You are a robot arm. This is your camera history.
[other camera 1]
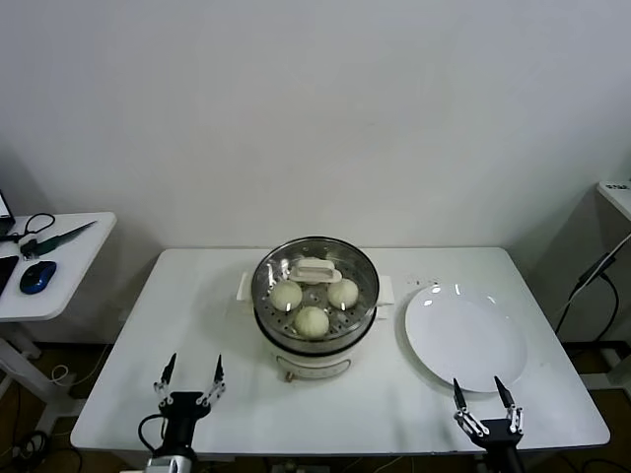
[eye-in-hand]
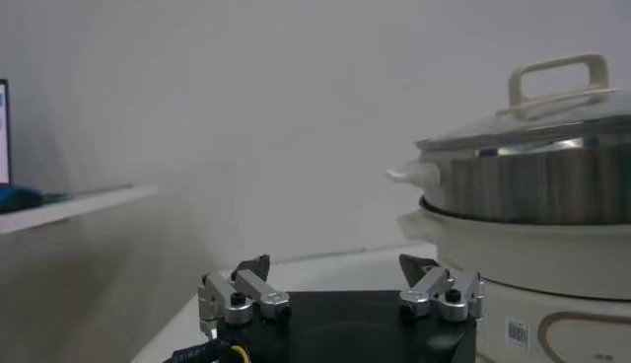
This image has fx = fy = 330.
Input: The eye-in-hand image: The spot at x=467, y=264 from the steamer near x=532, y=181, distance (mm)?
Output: 102
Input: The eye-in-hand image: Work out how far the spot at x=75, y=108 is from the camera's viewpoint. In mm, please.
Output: 704
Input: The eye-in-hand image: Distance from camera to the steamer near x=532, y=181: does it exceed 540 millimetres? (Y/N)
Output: N
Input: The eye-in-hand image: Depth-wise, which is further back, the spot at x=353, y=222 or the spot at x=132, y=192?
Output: spot at x=353, y=222
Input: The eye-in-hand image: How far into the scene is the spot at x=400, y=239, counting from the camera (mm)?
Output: 691
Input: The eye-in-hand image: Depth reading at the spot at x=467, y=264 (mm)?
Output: 304
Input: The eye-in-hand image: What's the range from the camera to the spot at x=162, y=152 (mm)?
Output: 704
